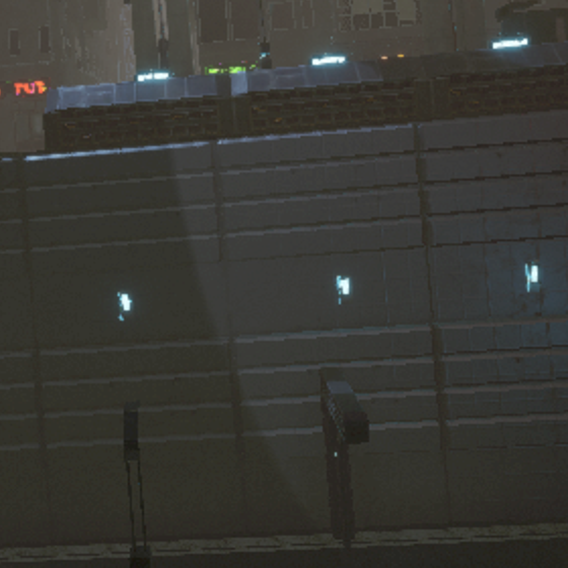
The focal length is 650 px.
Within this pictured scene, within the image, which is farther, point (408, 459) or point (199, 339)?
point (408, 459)

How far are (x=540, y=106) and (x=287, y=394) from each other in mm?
11875

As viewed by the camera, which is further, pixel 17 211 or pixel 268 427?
pixel 268 427

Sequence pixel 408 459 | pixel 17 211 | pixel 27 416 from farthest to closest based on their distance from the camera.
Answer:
pixel 408 459 > pixel 27 416 > pixel 17 211

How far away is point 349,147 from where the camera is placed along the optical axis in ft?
64.1

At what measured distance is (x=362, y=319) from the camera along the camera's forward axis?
20.8m

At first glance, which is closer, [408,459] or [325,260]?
[325,260]

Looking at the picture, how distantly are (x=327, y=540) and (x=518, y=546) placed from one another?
5.16m

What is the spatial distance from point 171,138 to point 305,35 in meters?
12.5

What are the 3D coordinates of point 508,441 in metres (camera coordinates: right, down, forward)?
(6.24, 4.22, 21.80)

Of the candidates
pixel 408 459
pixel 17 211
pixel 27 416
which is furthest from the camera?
pixel 408 459

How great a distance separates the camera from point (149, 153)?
18.9 meters

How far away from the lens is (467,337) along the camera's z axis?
21.1 m

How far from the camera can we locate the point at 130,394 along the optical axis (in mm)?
20309

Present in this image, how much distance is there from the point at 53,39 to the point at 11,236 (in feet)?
46.0

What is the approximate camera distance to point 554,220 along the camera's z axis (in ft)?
67.7

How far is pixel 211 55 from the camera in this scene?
2902 centimetres

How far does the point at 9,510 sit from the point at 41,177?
10387 mm

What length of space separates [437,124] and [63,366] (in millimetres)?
13359

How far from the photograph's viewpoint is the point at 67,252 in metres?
19.2

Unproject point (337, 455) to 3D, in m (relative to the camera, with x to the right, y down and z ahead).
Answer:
(1.30, 4.60, 20.46)

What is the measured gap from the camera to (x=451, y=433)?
849 inches

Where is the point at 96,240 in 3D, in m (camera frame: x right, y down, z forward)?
(-5.74, -1.35, 19.28)
